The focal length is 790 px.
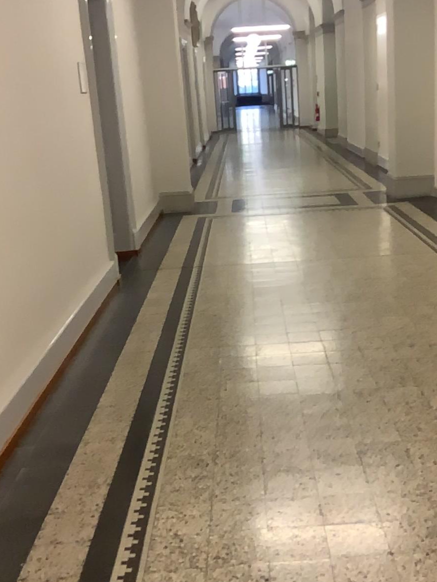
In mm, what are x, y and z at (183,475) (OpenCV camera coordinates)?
(-137, 735, 3207)

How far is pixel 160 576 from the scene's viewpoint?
257 cm

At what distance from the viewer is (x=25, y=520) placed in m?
2.96

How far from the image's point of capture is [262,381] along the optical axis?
4118mm

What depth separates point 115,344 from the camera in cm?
490

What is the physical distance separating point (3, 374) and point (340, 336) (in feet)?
6.56

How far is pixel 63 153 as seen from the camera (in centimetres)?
501

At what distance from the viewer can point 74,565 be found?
2659 millimetres

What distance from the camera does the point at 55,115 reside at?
4891 mm

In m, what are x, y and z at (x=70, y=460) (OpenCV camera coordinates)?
(-0.62, 0.71, 3.40)

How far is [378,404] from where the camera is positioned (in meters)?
3.73

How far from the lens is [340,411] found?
12.1 feet

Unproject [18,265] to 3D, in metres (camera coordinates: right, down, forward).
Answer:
(-0.97, -0.13, 3.94)
